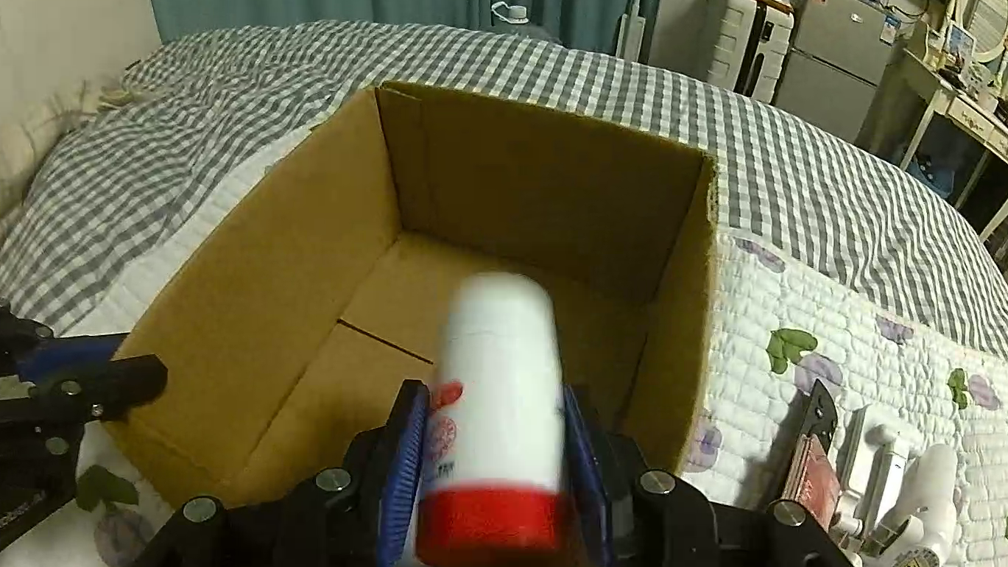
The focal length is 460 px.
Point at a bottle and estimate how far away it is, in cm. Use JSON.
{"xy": [496, 409], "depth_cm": 9.7}
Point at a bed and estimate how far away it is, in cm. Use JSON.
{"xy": [864, 299], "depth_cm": 27.7}
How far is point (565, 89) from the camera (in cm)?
43.0
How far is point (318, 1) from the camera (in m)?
1.121
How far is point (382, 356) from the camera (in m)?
0.251
